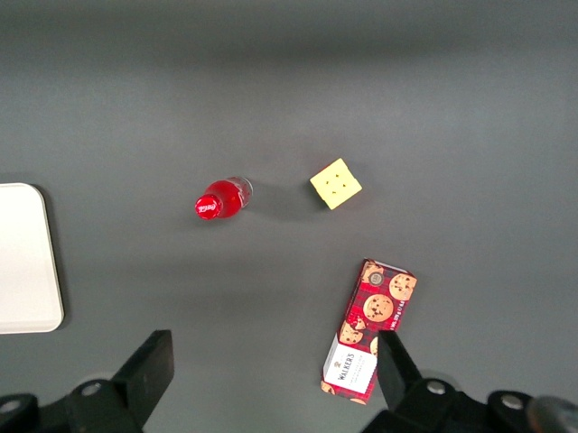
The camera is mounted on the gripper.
Q1. Please provide the x, y, z coordinates, in centimetres, of the bottle in a frame centered at the closed fingertips of the gripper and aligned with the camera (x forward, y left, z up).
A1. (27.2, 7.3, 7.9)

